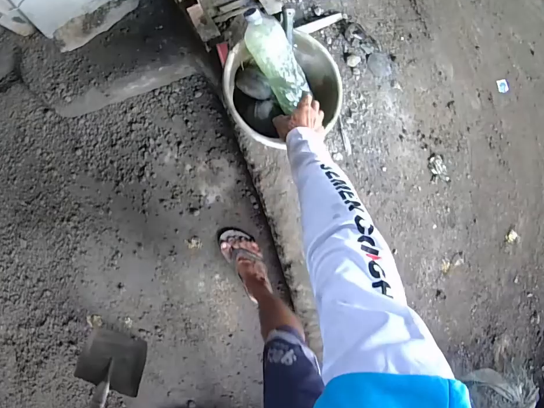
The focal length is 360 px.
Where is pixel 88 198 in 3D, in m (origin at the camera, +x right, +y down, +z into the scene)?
(-0.623, -0.016, 1.116)

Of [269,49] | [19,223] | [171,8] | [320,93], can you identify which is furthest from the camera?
[19,223]

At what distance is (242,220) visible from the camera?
1.18 metres

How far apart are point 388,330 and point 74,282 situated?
1229mm

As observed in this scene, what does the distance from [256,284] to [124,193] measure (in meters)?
0.53

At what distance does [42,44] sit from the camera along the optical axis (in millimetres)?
855

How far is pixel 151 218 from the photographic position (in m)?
1.16

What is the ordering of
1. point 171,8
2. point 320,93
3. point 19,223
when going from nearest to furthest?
point 320,93, point 171,8, point 19,223

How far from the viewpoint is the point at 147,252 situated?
3.833 feet

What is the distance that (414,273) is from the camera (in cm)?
108.5

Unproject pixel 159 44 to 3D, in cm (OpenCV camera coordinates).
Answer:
(-31.3, -48.2, 96.7)

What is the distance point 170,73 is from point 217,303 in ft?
2.55

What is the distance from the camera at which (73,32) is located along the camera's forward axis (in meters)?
0.87

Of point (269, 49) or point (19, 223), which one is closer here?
point (269, 49)

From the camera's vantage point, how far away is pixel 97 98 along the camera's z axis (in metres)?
1.00

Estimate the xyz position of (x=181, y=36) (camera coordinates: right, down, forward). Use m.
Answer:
(-0.249, -0.511, 0.986)

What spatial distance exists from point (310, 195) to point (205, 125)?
2.389 feet

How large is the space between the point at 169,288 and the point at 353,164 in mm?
727

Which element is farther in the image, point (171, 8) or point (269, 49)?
point (171, 8)

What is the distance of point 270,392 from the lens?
68.0cm

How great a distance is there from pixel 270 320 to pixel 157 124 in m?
0.71

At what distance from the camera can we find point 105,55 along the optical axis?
944 mm
